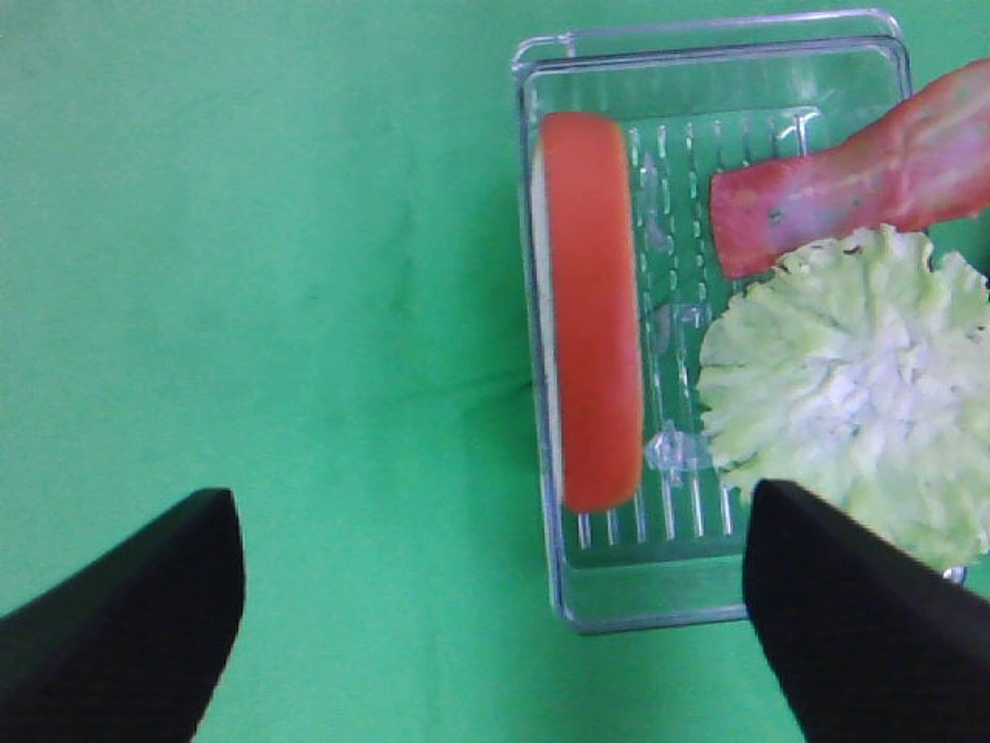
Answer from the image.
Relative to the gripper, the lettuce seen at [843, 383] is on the right.
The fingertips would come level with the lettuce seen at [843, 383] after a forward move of 15.1cm.
